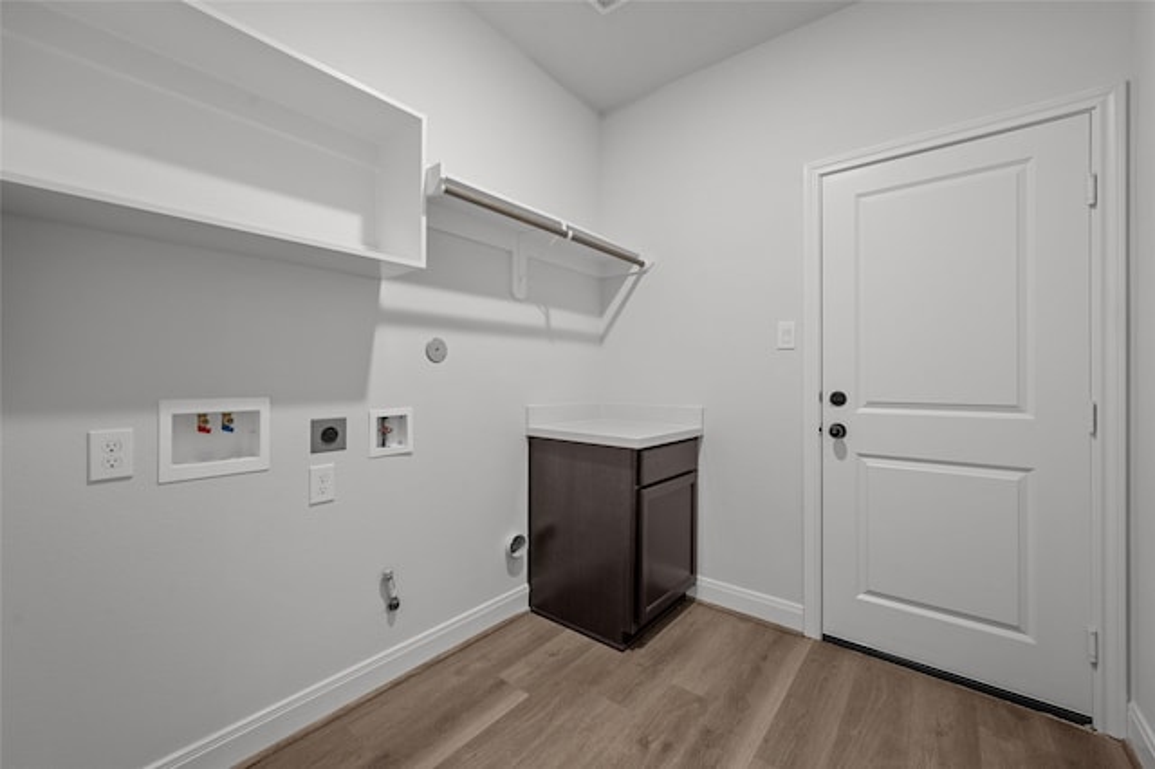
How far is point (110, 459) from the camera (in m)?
1.127
